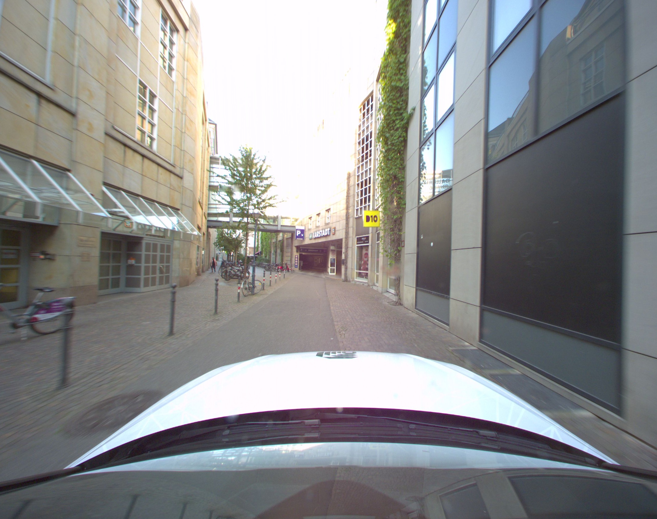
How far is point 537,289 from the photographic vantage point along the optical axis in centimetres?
317

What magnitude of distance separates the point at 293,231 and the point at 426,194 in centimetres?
2317

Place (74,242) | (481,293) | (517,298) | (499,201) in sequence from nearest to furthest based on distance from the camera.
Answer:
(517,298) → (499,201) → (481,293) → (74,242)

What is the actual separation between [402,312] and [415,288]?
81 centimetres

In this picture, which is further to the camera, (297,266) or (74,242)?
(297,266)

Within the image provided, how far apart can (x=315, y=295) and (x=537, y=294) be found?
865cm

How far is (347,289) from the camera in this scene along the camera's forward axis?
1306 centimetres

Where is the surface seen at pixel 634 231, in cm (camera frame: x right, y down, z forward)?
(263, -23, 214)

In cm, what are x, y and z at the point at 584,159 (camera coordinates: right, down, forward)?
(267, -103, 261)

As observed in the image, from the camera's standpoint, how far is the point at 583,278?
2577 mm

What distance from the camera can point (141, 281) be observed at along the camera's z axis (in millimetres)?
10232

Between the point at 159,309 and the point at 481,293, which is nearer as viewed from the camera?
the point at 481,293

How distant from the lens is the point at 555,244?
114 inches

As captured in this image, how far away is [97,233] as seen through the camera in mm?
7740

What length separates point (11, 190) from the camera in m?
5.82

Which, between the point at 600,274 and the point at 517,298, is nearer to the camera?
the point at 600,274

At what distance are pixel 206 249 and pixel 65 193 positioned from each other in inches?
951

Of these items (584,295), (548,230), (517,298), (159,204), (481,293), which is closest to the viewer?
(584,295)

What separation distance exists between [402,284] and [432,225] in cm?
287

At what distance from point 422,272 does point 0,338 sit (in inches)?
339

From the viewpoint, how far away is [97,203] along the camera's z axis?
6.98 meters

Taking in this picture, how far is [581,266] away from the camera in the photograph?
262cm

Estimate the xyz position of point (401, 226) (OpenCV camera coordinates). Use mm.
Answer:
(2474, -1116, 8860)
